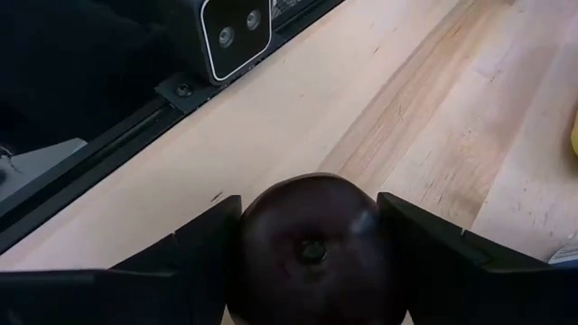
(1) Work out how far the surface at (459, 196) is from the camera's viewpoint.
Solution: 143 mm.
(2) The surface at (330, 90): less than 400 mm from camera?
Solution: Yep.
(3) How far is the surface at (191, 131) from where the picture was taken?
Solution: 144 mm.
(4) 100 mm: is the surface at (219, 246) farther than that from the camera?
Solution: Nope.
